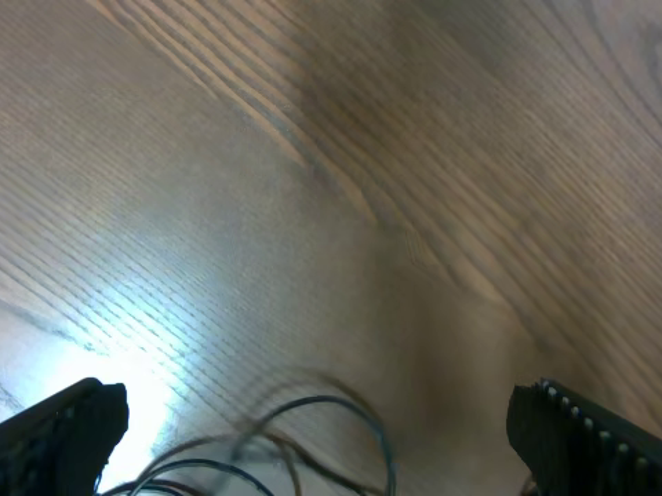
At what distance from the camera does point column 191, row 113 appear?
I'd estimate 29.8 cm.
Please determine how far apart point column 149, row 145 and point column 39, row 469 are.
Around 25.2 cm, point to point.
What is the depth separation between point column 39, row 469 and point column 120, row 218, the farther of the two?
Point column 120, row 218 is 21.8 cm farther back.
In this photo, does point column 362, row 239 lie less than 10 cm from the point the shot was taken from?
no
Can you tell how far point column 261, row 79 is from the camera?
That's 30.5 cm.
